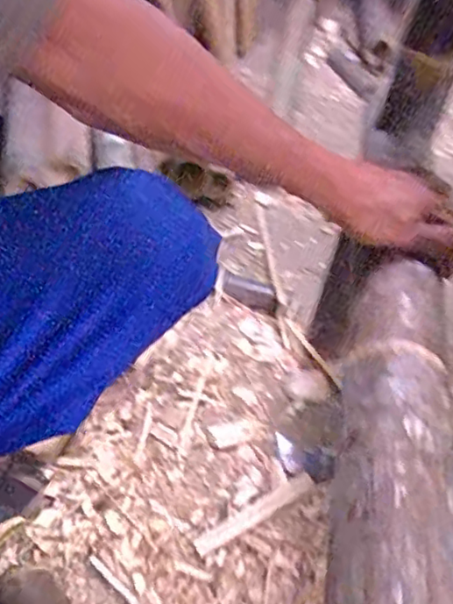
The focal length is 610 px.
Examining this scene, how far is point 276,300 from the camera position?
974 mm

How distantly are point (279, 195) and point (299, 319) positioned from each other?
29.3cm

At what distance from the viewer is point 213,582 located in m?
0.660

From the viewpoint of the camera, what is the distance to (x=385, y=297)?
1.528 feet

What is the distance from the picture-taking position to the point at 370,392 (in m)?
0.419

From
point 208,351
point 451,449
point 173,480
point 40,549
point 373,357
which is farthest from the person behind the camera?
point 208,351

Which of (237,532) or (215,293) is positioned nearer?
(237,532)

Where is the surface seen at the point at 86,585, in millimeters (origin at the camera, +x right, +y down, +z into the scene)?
(-153, 310, 644)

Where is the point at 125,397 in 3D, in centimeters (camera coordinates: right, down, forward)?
(-13.9, 13.3, 83.4)

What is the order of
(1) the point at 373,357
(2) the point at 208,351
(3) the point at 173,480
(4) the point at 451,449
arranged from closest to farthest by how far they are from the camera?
(4) the point at 451,449 → (1) the point at 373,357 → (3) the point at 173,480 → (2) the point at 208,351

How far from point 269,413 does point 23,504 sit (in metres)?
0.338

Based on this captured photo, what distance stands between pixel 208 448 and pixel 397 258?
1.306 feet

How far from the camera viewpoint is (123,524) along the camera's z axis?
0.692 meters

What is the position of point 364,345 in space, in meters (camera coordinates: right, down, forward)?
(0.099, 0.033, 0.447)

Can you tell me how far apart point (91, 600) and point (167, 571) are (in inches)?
3.44

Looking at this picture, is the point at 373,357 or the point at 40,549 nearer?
the point at 373,357

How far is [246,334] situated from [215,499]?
0.909 ft

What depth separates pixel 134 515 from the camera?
2.311ft

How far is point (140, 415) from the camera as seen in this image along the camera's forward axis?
81.7cm

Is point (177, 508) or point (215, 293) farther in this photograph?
point (215, 293)

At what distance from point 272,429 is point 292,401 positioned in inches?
2.26

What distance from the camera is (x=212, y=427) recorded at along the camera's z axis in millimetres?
802

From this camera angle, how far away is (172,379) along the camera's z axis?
85.3 centimetres
